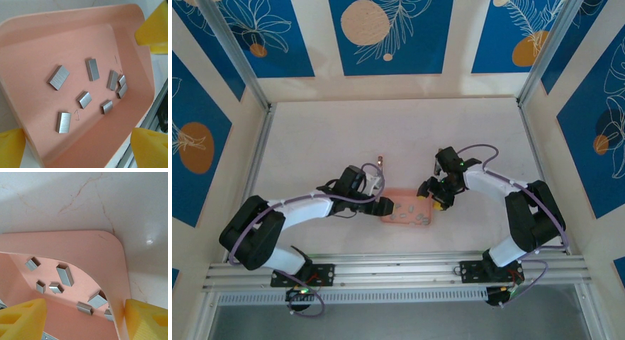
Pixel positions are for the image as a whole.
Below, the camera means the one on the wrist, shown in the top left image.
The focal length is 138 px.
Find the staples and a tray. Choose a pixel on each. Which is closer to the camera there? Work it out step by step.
Staples: pixel (93, 69), depth ≈ 16.5 cm
Tray: pixel (34, 45), depth ≈ 12.0 cm
Depths: 12.0 < 16.5
Closer to the camera: tray
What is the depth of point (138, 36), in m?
0.138
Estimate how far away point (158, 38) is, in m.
0.118
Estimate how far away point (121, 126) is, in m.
0.163
